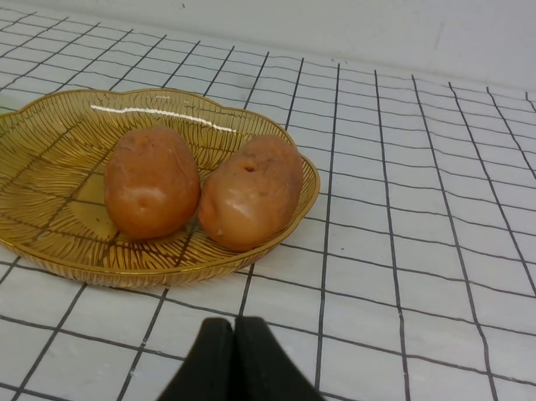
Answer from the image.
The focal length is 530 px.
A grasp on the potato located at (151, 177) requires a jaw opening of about 62 millimeters.
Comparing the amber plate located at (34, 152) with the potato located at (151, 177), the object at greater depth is the amber plate.
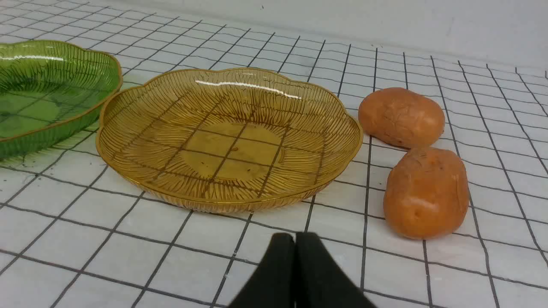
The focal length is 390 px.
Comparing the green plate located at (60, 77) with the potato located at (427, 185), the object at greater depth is the green plate.
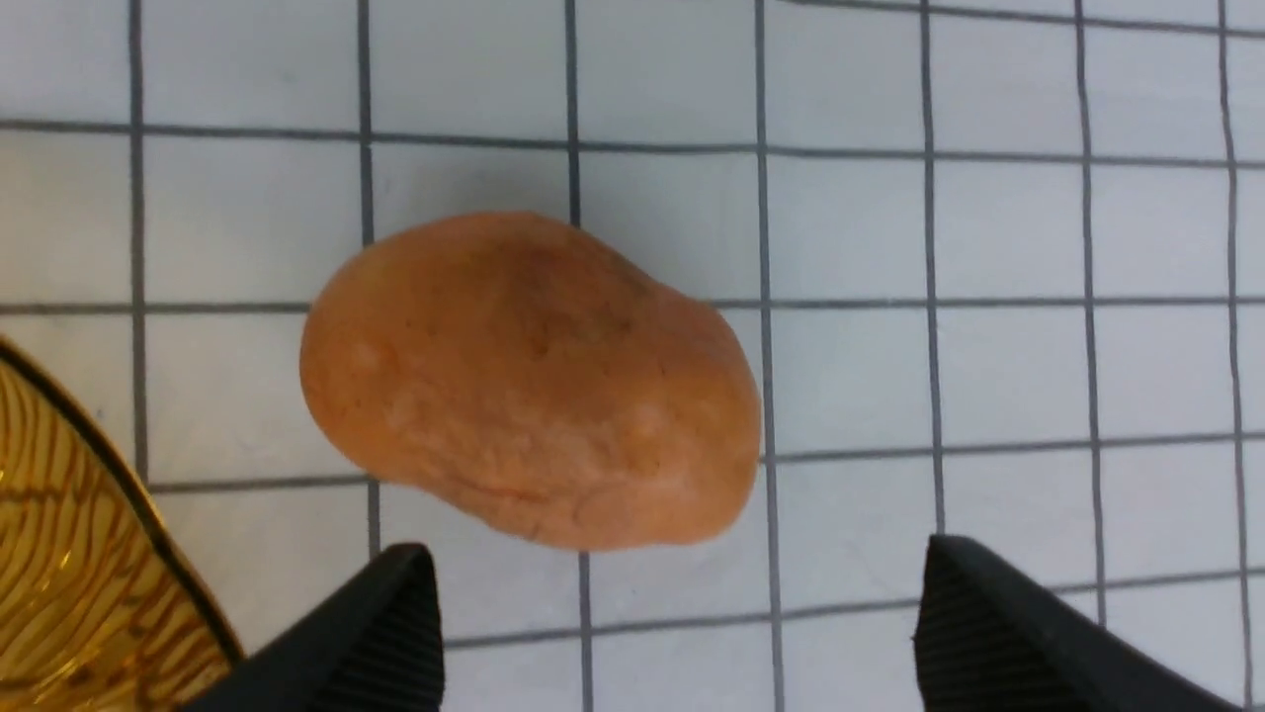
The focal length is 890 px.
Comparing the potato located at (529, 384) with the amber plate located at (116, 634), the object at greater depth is the amber plate.
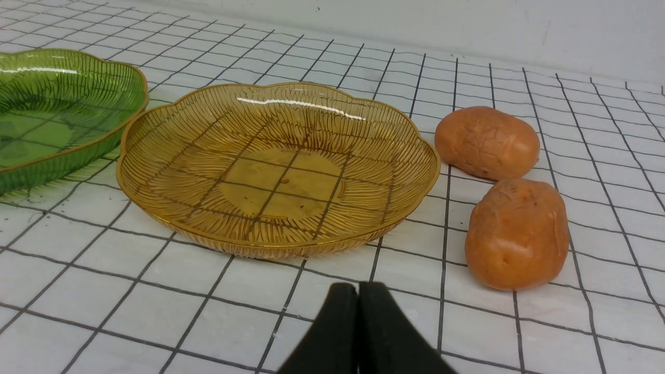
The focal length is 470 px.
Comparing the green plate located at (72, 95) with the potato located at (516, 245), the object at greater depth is the green plate.
